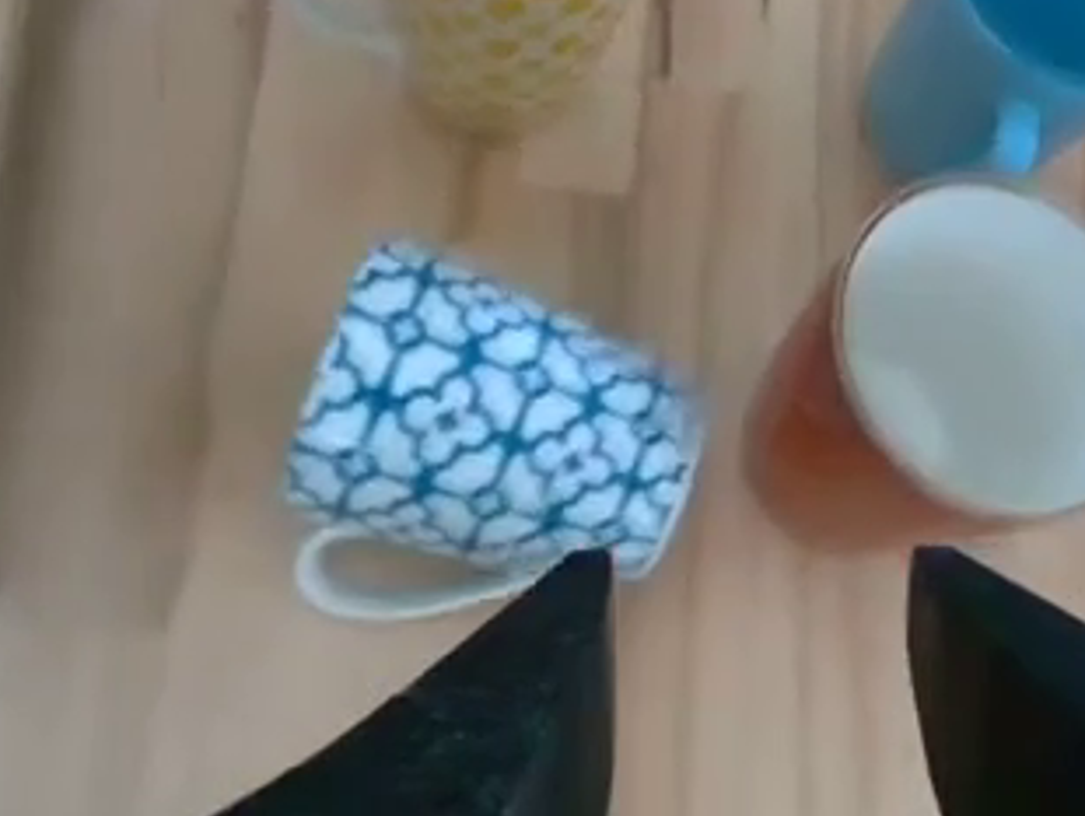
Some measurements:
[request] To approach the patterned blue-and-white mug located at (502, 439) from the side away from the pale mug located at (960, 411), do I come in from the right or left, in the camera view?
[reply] left
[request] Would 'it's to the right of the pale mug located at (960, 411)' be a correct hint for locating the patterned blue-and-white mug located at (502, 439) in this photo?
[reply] no
